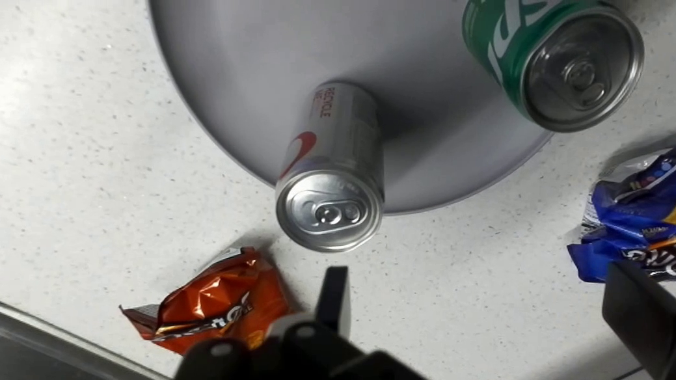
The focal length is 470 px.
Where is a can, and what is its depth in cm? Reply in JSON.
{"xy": [330, 186], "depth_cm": 22.8}
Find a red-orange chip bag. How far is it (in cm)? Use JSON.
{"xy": [229, 303], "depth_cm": 35.4}
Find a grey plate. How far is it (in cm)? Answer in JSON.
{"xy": [252, 51], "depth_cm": 29.2}
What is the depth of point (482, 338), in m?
0.477
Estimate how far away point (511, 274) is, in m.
0.425
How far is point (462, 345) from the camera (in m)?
0.482
